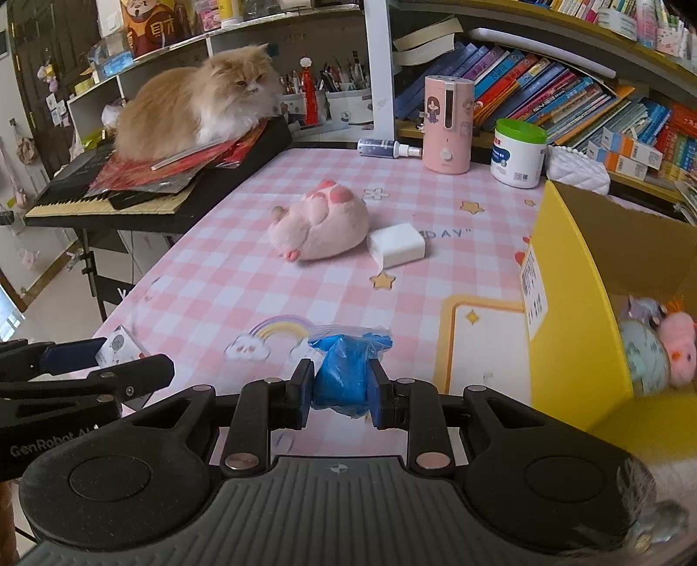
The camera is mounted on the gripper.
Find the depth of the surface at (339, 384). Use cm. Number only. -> 12.1
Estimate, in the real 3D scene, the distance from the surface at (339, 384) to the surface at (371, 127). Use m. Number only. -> 0.723
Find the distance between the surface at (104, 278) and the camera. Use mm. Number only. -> 1012
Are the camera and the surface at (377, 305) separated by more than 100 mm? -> yes
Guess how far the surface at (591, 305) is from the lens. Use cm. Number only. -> 14.6
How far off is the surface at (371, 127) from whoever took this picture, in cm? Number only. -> 70.4
